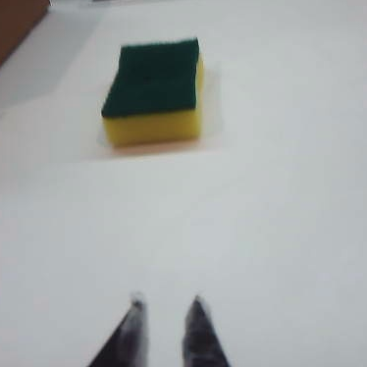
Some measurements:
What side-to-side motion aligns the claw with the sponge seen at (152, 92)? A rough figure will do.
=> Around 4cm left.
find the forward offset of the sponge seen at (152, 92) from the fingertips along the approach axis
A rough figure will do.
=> About 24cm.
